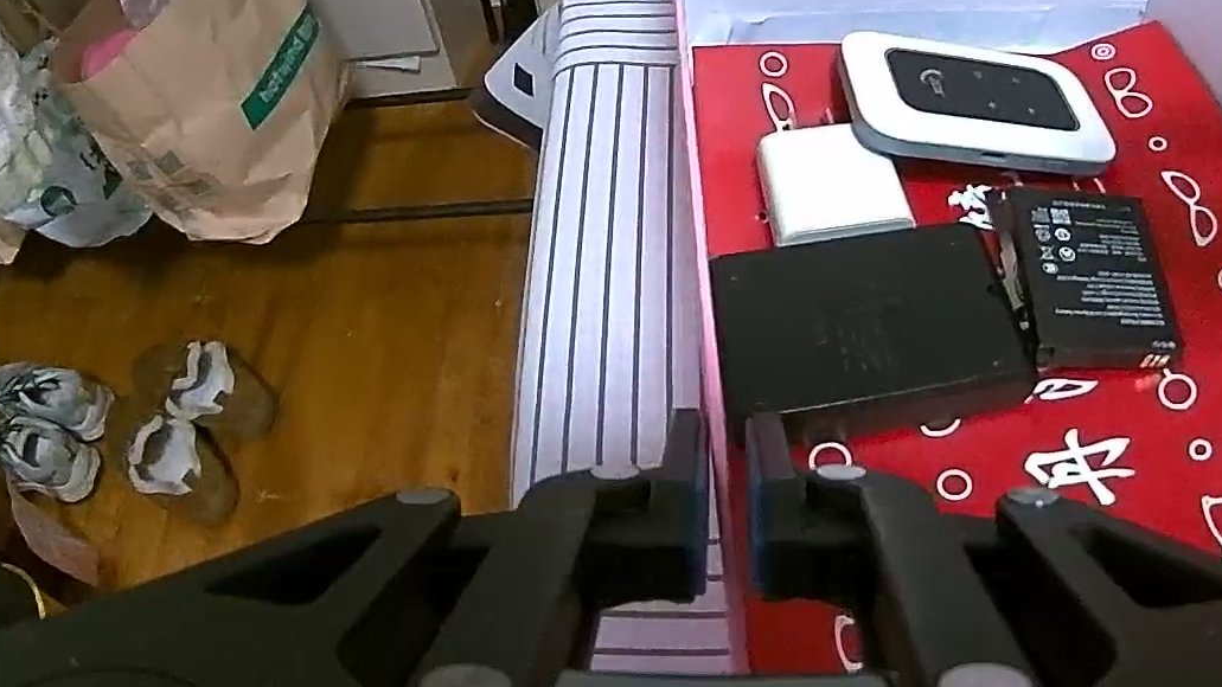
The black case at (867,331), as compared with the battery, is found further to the left in the image.
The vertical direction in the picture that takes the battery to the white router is up.
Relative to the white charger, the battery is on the right in the image.
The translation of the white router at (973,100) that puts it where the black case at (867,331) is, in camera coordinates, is 4.7 cm to the left, 7.5 cm down and 4.8 cm back.
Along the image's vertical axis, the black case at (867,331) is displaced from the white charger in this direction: down.
